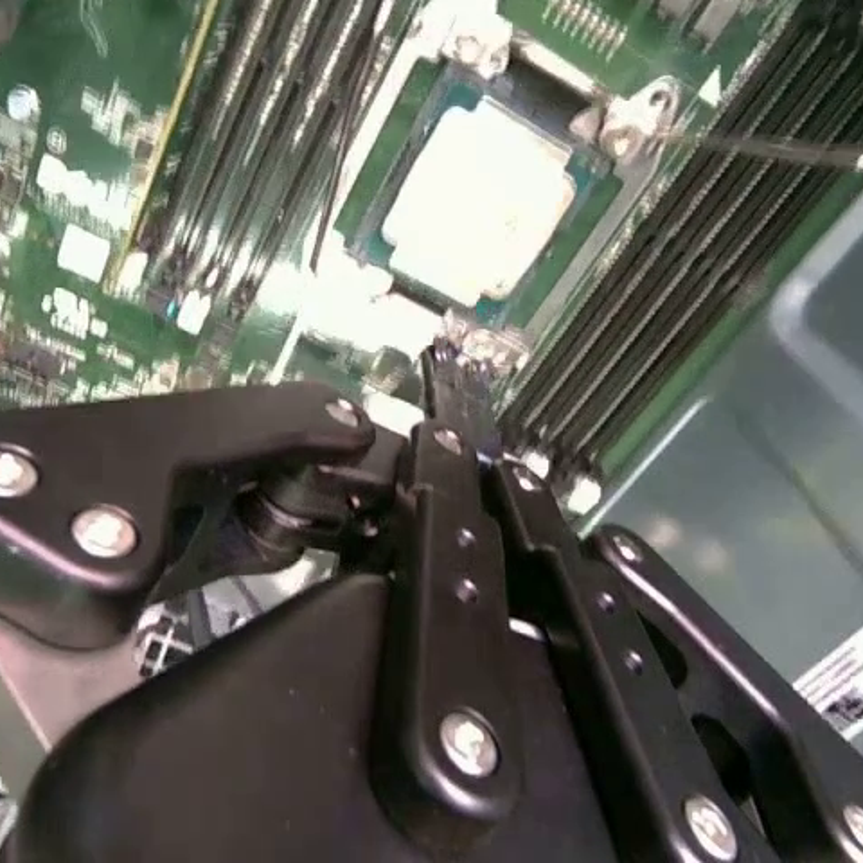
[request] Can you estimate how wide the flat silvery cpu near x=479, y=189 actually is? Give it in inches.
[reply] approximately 1.7 in
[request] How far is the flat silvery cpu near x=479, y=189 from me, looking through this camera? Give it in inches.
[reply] approximately 7.5 in
